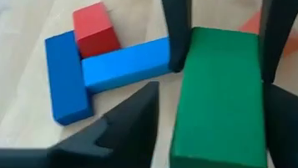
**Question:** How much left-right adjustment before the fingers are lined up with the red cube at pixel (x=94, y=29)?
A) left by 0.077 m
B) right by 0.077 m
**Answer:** A) left by 0.077 m

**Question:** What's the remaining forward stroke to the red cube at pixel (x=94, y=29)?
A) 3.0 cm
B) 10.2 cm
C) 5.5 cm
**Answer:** B) 10.2 cm

